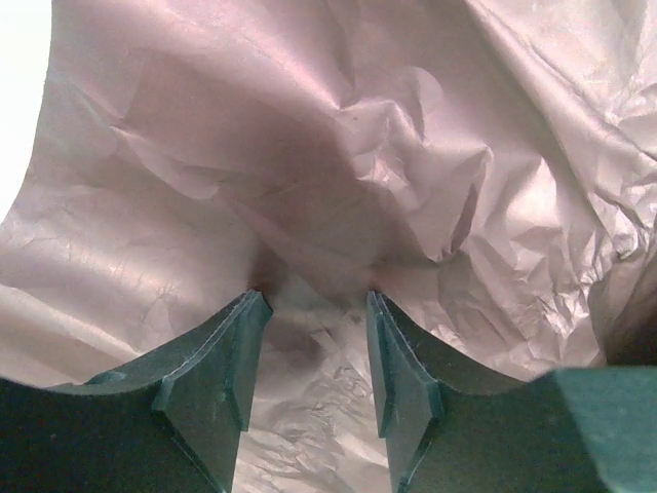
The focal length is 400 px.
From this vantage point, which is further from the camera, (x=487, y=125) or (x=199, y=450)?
(x=487, y=125)

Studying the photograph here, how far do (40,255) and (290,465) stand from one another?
0.452 feet

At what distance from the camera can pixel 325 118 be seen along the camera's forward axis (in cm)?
13.2

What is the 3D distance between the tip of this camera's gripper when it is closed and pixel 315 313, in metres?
0.01

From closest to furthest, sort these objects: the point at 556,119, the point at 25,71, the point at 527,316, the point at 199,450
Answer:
the point at 199,450, the point at 25,71, the point at 556,119, the point at 527,316

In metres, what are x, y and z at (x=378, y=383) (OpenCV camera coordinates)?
(0.014, 0.040, 0.123)

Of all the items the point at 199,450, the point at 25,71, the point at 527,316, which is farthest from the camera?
the point at 527,316

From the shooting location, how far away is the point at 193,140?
134 mm

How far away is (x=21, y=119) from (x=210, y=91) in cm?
5.8

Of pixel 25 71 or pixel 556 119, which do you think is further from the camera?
pixel 556 119

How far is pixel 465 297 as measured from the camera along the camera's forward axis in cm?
16.0

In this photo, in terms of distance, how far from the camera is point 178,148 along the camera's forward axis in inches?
5.29

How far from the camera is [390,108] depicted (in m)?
0.14

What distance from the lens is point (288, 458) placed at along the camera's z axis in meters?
0.19

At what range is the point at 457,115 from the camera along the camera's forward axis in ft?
0.46

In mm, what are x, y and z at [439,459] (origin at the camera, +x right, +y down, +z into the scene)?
(17, 33, 63)

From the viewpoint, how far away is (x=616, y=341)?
176 mm

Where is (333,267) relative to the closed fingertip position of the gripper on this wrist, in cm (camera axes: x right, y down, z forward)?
(0.7, -1.3, 0.5)

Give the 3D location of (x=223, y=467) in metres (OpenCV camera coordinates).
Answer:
(-0.027, 0.053, 0.097)

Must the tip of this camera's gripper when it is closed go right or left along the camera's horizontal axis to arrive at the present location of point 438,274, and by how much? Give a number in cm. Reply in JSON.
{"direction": "right", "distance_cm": 4.8}

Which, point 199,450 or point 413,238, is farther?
point 413,238

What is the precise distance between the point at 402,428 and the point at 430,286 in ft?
0.27

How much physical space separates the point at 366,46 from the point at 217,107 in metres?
0.05

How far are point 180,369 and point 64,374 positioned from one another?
0.382ft

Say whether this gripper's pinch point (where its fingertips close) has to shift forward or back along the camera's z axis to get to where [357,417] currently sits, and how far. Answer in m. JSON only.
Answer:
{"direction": "forward", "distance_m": 0.031}

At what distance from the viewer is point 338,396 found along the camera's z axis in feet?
0.57

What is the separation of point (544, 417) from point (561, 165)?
135 mm
